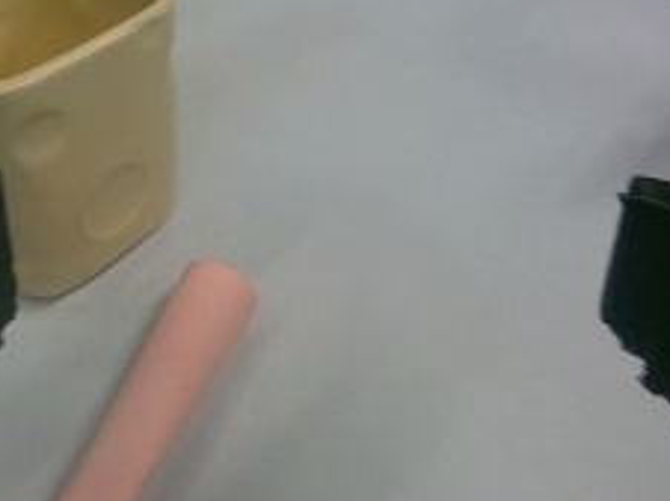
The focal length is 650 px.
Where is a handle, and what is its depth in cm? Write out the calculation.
Pixel: (158, 395)
Endpoints: (120, 393), (178, 429)
Size in the image = sqrt((178 - 120)**2 + (429 - 393)**2) = 68 px
True size ~ 2.2 cm
Depth = focal length * true size / size in the image = 650 * 2.2 / 68 = 21.0 cm
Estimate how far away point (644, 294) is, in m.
0.081
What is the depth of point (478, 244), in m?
0.289
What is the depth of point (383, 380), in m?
0.241
